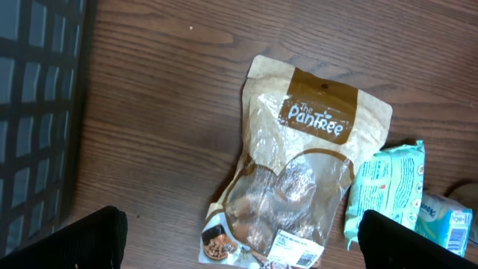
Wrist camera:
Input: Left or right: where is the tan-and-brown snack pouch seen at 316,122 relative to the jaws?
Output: right
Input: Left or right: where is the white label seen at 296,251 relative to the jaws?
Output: right
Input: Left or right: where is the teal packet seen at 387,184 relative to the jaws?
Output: right
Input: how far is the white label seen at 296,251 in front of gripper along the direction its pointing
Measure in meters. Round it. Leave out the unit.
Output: 0.10
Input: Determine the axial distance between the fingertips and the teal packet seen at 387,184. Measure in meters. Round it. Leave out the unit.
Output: 0.13
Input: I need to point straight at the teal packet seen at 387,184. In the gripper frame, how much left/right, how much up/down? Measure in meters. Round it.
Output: 0.16 right and 0.09 down
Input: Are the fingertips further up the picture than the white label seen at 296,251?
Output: yes
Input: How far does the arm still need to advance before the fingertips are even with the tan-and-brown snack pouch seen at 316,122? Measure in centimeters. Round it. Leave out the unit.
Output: 14
